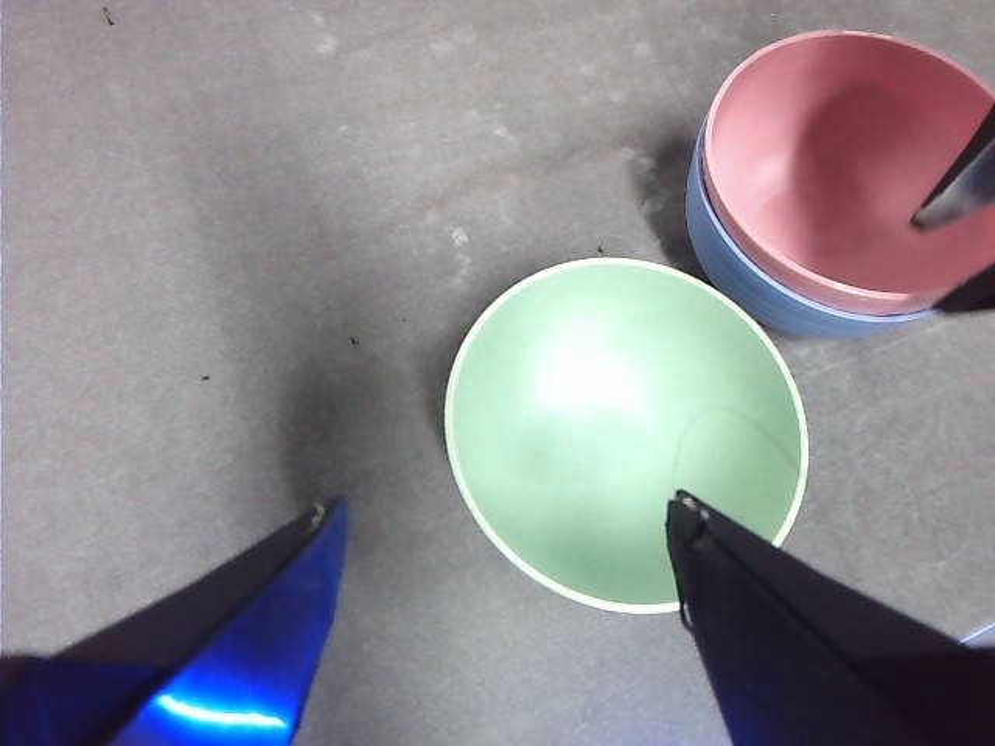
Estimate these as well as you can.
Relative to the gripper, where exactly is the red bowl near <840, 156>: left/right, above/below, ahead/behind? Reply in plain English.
Roughly 7 inches to the right, 2 inches up and 12 inches forward.
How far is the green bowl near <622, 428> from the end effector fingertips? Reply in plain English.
9 inches.
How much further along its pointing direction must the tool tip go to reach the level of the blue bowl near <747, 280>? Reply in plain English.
8 inches or so.
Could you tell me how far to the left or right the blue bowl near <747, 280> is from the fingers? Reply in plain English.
4 inches to the right or so.
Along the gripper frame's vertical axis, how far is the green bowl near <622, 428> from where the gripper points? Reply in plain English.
For the arm to point straight at the green bowl near <622, 428>, its up/down shift in the gripper's frame is 3 inches down.
